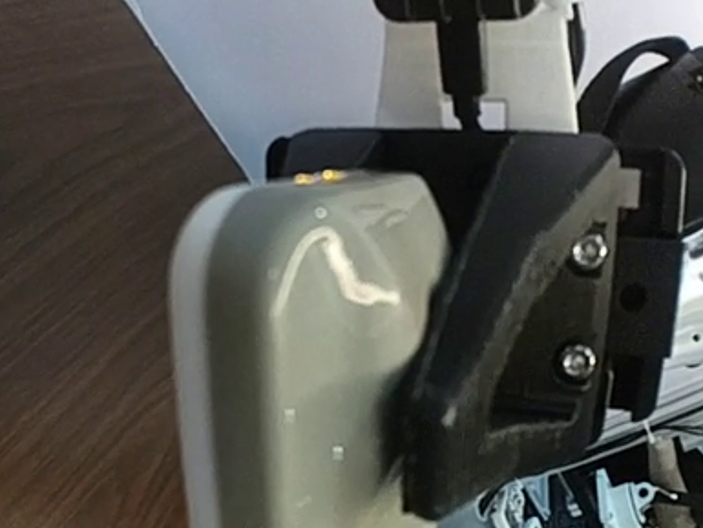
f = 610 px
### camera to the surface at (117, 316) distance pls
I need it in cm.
Approximately 35.7 cm.

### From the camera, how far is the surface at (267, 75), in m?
Approximately 0.592 m.

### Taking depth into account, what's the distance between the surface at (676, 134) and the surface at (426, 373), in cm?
Approximately 16.0 cm.

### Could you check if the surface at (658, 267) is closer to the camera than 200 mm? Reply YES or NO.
YES.

